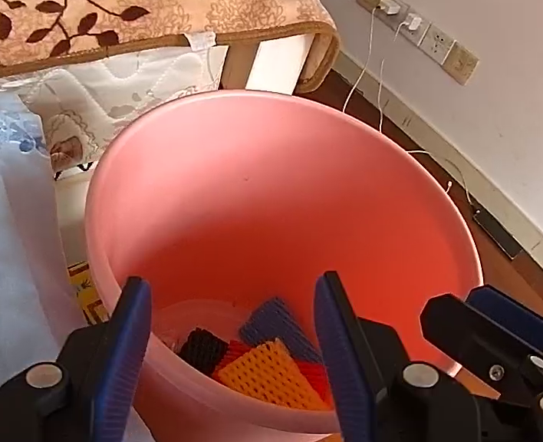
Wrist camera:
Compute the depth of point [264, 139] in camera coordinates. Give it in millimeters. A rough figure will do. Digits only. 330
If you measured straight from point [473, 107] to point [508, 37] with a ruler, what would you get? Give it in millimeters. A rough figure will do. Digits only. 222
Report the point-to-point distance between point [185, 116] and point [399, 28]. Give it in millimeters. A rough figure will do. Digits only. 1143
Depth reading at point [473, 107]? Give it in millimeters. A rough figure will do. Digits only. 1190
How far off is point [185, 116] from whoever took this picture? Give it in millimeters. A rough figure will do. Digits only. 283
